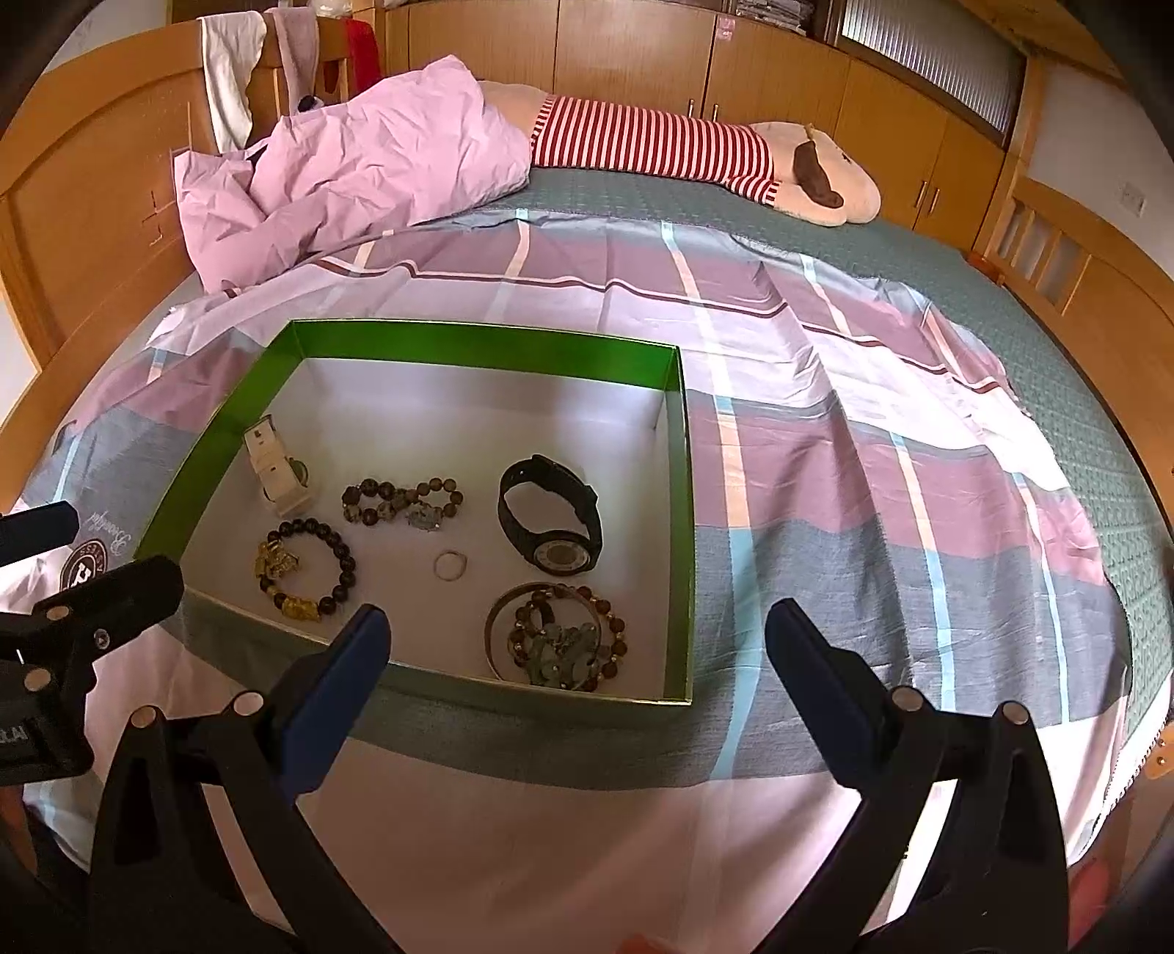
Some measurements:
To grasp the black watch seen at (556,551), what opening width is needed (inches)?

About 2.1 inches.

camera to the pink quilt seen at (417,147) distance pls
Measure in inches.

About 19.0 inches.

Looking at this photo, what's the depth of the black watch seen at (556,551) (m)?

About 0.229 metres.

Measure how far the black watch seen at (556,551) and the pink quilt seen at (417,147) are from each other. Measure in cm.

About 60.6 centimetres.

